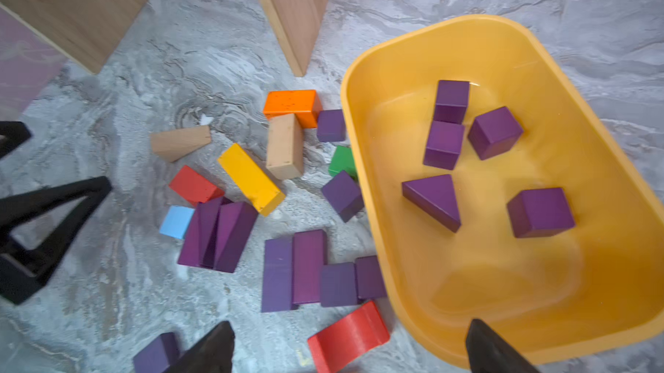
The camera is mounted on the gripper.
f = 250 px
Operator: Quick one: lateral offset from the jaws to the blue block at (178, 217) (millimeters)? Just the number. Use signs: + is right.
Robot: -171
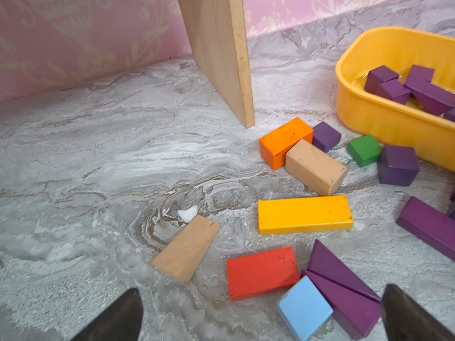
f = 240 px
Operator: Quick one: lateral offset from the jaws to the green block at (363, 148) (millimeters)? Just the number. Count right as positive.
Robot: +117
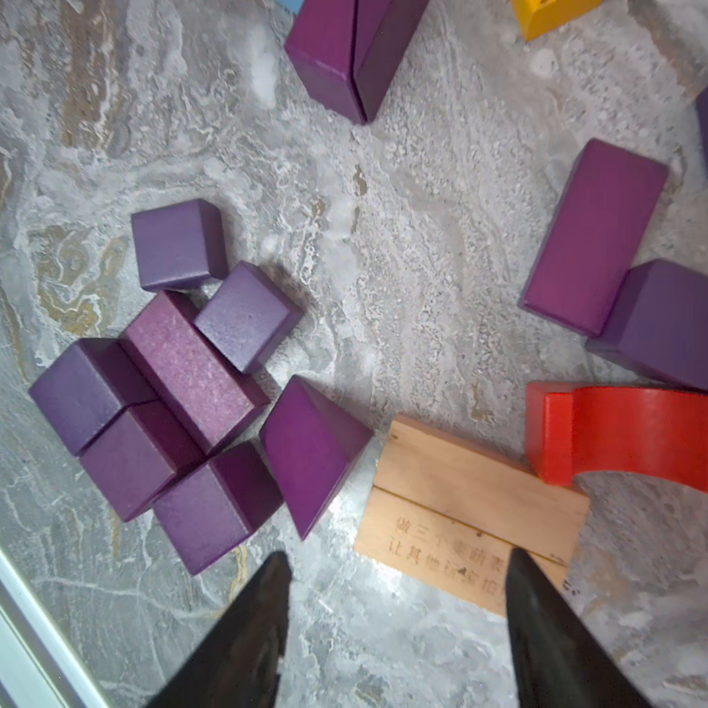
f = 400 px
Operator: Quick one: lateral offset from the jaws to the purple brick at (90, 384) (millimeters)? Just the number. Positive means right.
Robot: -112
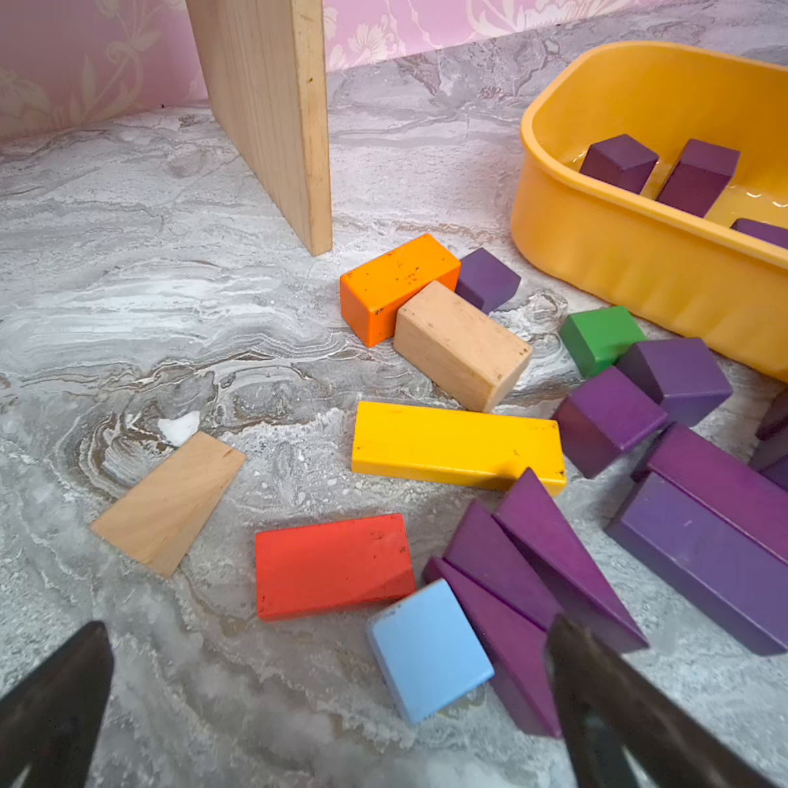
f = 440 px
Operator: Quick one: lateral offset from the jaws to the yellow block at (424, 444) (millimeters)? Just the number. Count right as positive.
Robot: +42
